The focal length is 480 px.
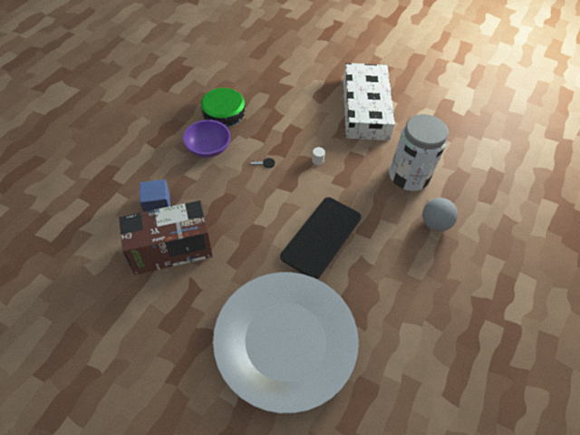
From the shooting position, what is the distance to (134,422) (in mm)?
626

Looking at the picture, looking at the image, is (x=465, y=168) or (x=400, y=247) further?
(x=465, y=168)

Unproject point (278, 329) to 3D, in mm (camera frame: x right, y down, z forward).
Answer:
(-17, 165, 702)

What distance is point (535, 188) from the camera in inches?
34.58

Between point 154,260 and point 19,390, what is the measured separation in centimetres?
24.6

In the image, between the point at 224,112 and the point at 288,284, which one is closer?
the point at 288,284

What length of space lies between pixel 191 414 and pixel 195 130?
1.669 ft

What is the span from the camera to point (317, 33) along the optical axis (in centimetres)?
112.2

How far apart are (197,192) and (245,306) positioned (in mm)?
242

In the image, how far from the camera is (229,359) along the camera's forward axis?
66.5 centimetres

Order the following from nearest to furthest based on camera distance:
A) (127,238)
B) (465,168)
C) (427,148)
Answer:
(127,238)
(427,148)
(465,168)

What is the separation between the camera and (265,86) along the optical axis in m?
1.010

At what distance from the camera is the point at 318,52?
1083mm

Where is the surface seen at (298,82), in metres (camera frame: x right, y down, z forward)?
(0.018, -0.289, 1.021)

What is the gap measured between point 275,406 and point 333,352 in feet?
0.370

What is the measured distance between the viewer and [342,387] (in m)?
0.643

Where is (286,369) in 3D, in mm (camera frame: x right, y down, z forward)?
(-4, 214, 669)

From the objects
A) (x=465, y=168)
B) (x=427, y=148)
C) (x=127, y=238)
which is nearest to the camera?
(x=127, y=238)

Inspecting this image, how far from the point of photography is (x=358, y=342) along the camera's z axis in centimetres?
68.0

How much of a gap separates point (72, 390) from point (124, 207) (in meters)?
0.305

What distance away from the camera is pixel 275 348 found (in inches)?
27.00

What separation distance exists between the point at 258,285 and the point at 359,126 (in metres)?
0.374

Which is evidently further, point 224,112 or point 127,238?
point 224,112
